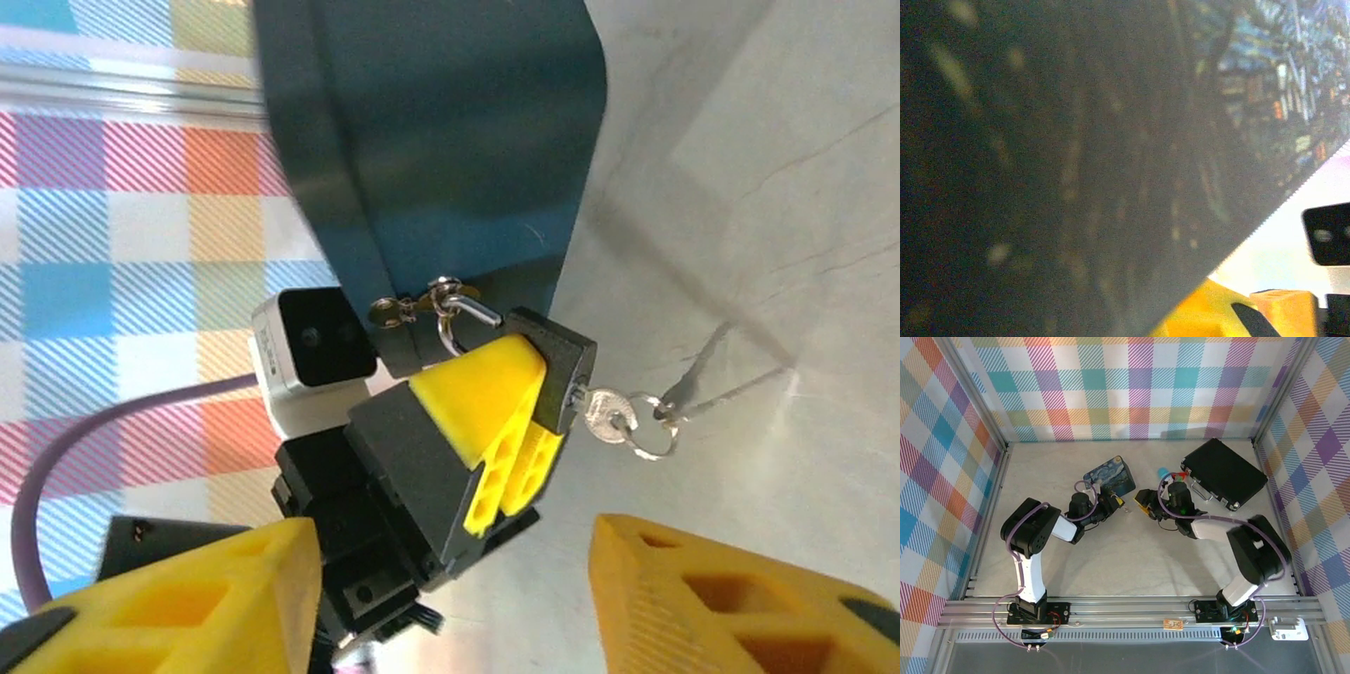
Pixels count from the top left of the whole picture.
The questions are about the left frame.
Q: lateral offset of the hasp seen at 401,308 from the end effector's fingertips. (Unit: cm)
1.6 cm left
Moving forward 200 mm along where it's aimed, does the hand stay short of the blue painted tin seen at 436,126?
no
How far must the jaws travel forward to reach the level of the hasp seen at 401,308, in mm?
approx. 106 mm
